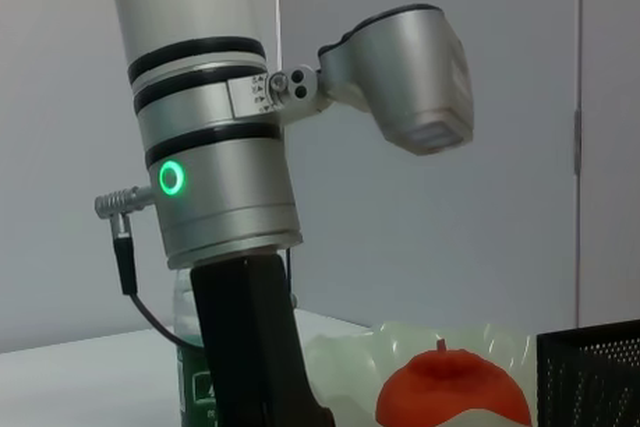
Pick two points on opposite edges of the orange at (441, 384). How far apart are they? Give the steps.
Physical size ≈ 7.5 cm
Edge pixels: (382, 388), (514, 381)
Size in pixels = √((514 - 382)² + (388 - 381)²) = 132 px
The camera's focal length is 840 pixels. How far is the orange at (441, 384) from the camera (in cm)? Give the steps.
Distance from the camera = focal length · physical size / size in pixels = 840 · 7.5 / 132 = 47.7 cm
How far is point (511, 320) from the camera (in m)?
0.721
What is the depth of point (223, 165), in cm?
30.0
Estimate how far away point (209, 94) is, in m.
0.300
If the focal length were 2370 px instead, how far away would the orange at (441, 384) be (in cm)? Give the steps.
Distance from the camera = focal length · physical size / size in pixels = 2370 · 7.5 / 132 = 134.7 cm
